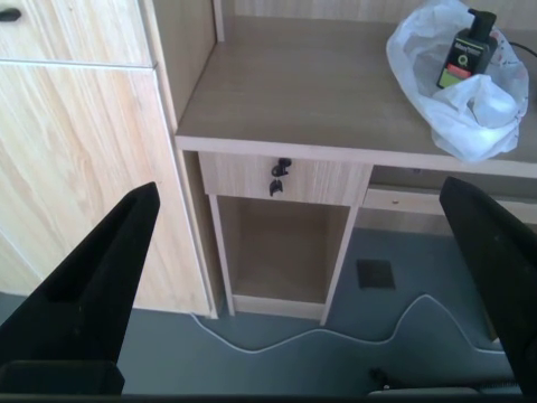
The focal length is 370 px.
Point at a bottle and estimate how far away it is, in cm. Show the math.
Location: (473, 46)
Edges: (453, 44), (488, 61)
Size in pixels = sqrt((488 - 453)^2 + (61 - 44)^2) = 39 px
Physical size: about 6.0 cm
Depth = focal length * physical size / size in pixels = 370 * 6.0 / 39 = 56.9 cm
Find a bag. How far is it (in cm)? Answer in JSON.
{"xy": [473, 111], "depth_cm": 48.5}
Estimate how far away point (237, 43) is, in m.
0.718
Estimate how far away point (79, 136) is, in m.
0.552
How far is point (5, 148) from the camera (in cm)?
58.3
